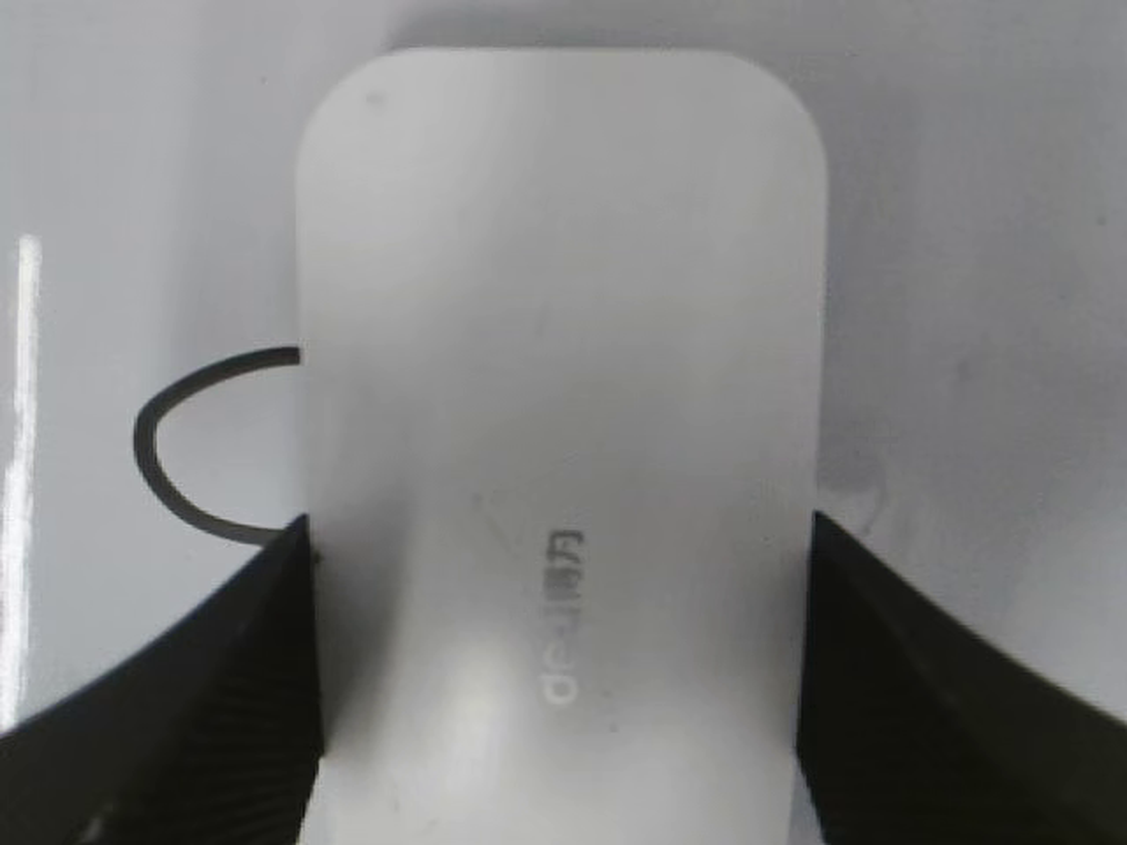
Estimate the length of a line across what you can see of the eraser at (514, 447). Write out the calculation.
Physical span ~ 6.3 cm
Edges: (310, 447), (814, 447)
Span in pixels = 814 - 310 = 504 px
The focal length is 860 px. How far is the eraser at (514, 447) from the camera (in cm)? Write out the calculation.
Distance = focal length * physical span / span in pixels = 860 * 6.3 / 504 = 10.8 cm
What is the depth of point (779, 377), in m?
0.106
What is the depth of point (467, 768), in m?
0.113
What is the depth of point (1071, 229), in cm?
13.0
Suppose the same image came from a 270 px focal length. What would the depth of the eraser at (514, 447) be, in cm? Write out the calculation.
Distance = focal length * physical span / span in pixels = 270 * 6.3 / 504 = 3.4 cm
